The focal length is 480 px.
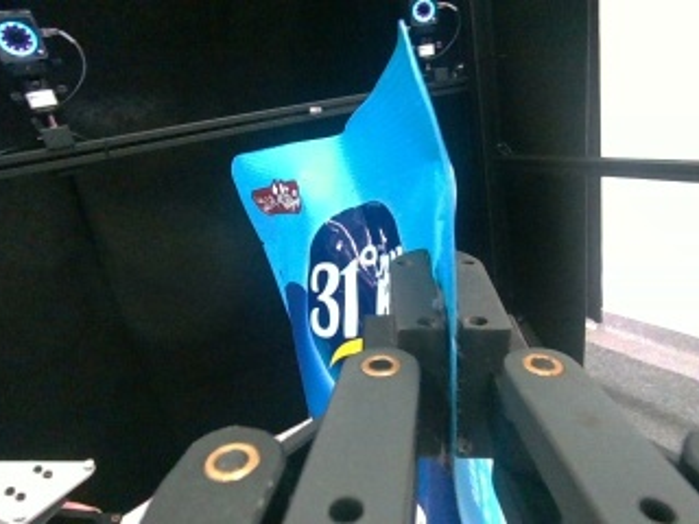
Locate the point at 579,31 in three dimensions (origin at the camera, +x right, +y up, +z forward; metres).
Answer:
(0.537, 0.537, 1.054)

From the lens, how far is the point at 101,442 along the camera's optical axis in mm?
1157

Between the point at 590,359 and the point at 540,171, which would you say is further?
the point at 590,359

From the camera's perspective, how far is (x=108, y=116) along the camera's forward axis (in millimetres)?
1023

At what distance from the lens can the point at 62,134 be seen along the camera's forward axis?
0.92m

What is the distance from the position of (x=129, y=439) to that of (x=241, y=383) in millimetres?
283

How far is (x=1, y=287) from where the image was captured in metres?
1.00

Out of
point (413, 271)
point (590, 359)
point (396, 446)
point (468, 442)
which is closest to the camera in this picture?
point (396, 446)

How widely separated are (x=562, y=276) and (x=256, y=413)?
95.0 cm

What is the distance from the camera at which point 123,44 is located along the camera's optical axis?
3.300 feet

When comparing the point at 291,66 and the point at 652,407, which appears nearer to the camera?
the point at 291,66

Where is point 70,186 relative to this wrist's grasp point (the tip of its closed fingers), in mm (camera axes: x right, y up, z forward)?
(-582, 160, 906)

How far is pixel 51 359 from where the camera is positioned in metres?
1.07

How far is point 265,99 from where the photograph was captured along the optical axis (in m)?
1.16

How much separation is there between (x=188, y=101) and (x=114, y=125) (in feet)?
0.53

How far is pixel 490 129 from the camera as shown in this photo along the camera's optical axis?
4.386 feet

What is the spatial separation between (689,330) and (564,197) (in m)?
0.81

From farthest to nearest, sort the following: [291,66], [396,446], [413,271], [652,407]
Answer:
[652,407] > [291,66] > [413,271] > [396,446]

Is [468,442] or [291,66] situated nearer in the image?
[468,442]

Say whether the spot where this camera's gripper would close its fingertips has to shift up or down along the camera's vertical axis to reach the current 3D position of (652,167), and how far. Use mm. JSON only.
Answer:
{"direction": "up", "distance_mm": 214}

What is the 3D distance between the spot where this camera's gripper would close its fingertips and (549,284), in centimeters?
139.8

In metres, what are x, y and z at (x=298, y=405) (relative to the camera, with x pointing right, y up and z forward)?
(-0.144, -0.417, 1.401)

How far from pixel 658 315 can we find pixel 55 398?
1.85 m

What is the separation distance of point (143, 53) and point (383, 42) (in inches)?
23.29

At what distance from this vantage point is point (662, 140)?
4.713 feet

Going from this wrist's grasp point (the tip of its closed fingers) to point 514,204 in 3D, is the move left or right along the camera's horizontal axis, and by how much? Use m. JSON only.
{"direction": "right", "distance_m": 0.476}

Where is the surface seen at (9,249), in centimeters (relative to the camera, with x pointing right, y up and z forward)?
(-66.2, 2.4, 99.2)
